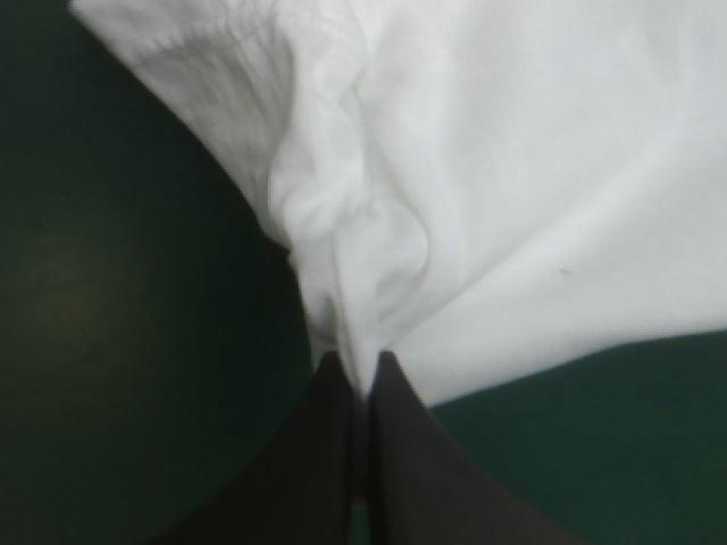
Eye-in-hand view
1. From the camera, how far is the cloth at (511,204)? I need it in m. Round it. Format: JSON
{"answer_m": 0.18}
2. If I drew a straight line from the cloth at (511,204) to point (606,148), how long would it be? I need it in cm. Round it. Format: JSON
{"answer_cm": 4}
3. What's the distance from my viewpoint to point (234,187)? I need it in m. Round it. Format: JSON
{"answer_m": 0.19}
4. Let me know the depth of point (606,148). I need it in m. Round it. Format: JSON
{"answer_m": 0.19}
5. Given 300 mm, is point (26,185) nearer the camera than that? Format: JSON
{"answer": true}
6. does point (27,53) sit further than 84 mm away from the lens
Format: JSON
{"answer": true}
